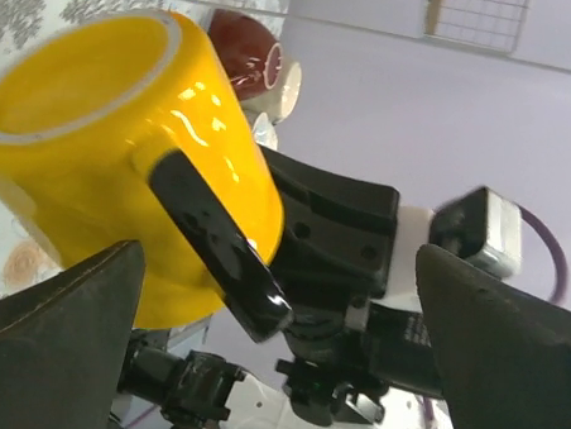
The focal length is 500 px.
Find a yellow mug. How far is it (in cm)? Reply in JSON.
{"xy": [110, 138], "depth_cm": 12.9}
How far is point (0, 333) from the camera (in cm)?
7.7
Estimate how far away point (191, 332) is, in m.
0.845
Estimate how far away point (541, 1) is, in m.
0.801
